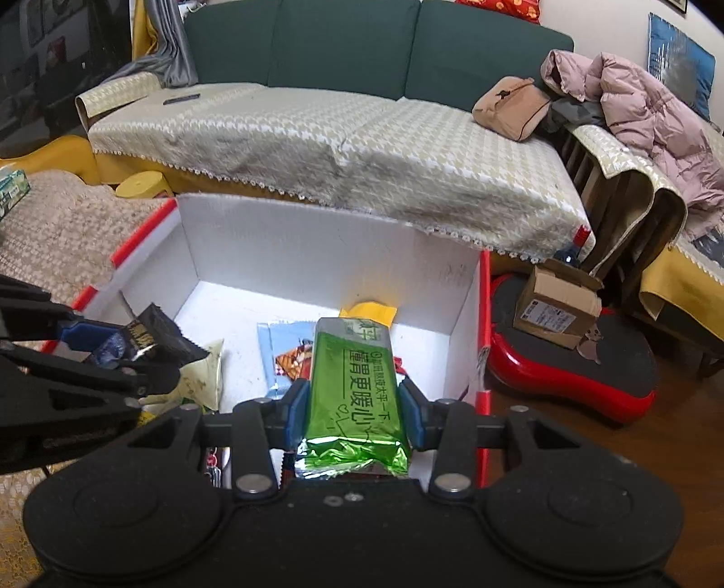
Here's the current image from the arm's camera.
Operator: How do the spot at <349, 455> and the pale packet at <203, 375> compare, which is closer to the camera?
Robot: The spot at <349, 455>.
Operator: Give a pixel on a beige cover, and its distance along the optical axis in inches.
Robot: <340, 144>, 31.8 in
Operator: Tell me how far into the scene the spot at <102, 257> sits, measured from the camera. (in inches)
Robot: Approximately 14.6 in.
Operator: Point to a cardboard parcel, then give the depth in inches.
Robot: <561, 308>, 27.4 in
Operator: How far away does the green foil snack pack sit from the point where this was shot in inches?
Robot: Approximately 5.2 in.
